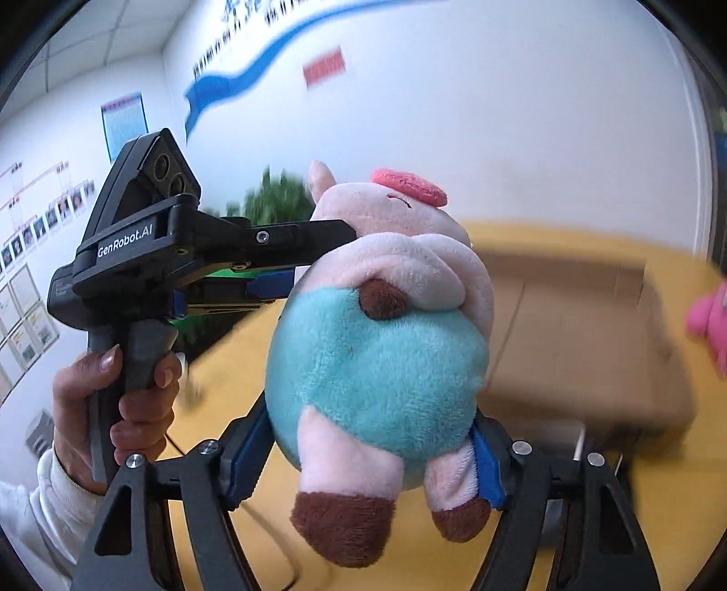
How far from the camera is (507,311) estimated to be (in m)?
0.44

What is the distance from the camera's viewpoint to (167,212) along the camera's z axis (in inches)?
3.24

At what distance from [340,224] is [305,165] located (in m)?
1.29

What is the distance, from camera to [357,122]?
913 mm

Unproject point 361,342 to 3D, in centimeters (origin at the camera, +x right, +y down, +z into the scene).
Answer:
(-0.1, 0.9, 9.0)

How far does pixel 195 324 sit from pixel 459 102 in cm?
120.0

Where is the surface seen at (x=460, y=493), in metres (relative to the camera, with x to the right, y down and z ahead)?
(0.033, 0.062, 0.079)

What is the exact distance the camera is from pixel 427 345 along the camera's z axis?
0.293ft

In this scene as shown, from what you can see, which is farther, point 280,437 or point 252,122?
point 252,122

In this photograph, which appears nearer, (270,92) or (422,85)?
(422,85)

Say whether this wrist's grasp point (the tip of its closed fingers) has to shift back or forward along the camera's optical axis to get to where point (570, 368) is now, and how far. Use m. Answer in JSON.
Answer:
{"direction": "forward", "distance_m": 0.175}

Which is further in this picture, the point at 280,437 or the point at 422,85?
the point at 422,85

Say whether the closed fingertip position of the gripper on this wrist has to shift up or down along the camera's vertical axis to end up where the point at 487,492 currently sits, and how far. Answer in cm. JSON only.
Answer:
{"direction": "down", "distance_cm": 2.1}

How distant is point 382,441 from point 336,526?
1.23 inches

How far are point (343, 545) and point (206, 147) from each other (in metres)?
2.29

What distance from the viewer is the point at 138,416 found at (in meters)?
0.12

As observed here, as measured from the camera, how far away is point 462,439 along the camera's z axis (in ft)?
0.29

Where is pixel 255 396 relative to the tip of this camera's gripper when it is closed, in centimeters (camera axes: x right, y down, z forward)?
(-18.4, 10.2, 30.3)

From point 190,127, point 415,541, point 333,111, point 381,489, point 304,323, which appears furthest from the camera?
point 190,127

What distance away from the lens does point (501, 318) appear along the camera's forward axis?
1.419 feet

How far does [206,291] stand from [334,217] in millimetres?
119

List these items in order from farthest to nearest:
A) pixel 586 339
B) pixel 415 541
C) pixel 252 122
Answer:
1. pixel 252 122
2. pixel 586 339
3. pixel 415 541

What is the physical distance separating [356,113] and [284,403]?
1.14 metres

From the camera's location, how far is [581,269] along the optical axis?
1.239ft

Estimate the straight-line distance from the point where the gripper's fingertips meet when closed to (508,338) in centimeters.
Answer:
34.1

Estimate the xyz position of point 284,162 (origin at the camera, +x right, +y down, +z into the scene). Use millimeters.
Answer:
(-411, -777, 1255)

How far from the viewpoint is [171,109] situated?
1531 millimetres
